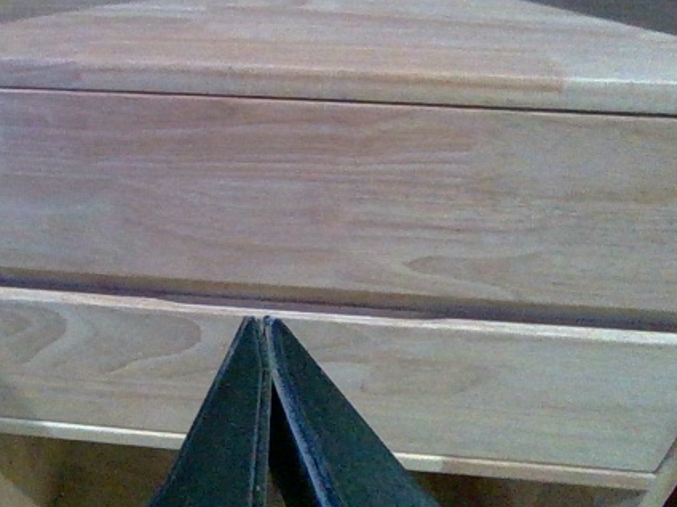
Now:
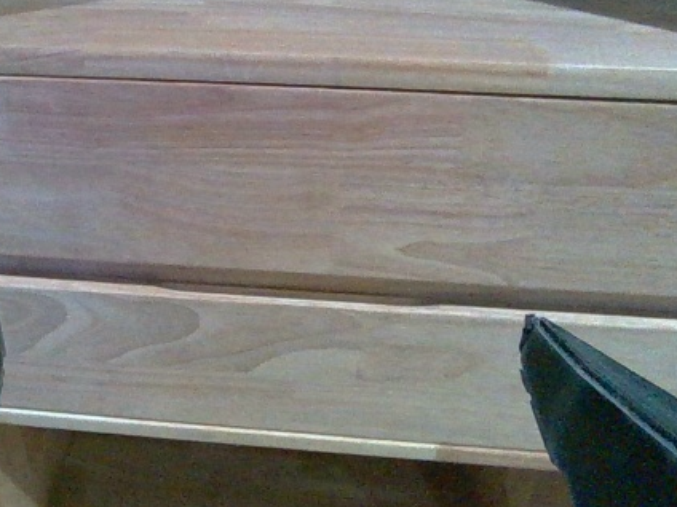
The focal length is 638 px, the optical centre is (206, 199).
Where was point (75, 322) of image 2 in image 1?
[75, 335]
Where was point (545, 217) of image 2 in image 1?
[556, 232]
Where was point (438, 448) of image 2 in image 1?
[444, 460]
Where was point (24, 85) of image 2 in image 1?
[20, 97]
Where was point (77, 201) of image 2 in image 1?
[76, 214]
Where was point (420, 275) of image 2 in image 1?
[427, 289]
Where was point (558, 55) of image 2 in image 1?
[572, 67]
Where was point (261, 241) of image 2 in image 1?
[264, 255]
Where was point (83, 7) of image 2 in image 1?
[82, 13]
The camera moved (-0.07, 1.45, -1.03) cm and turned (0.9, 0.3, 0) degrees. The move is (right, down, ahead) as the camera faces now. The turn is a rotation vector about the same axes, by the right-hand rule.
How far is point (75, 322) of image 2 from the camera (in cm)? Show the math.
Same point in image 1: (75, 335)
Lens distortion: small
Without the rotation = (75, 335) rotated by (-0.9, -0.3, 0) degrees = (71, 346)
Shift in y = 346 - 322 = 24 px
Pixels from centre = 346 - 199 = 147 px
Depth = (focal length * move down - pixels from centre * move ahead) / shift = (638 * 1.45 - 147 * (-1.03)) / 24 = (925.1 - (-151.41)) / 24 = 1076.51 / 24 = 44.9 cm
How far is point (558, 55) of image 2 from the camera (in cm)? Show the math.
Same point in image 1: (572, 67)
Lens distortion: small
Without the rotation = (572, 67) rotated by (-0.9, -0.3, 0) degrees = (566, 78)
Shift in y = 78 - 55 = 23 px
Pixels from centre = 78 - 199 = -121 px
Depth = (focal length * move down - pixels from centre * move ahead) / shift = (638 * 1.45 - (-121) * (-1.03)) / 23 = (925.1 - 124.63) / 23 = 800.47 / 23 = 34.8 cm
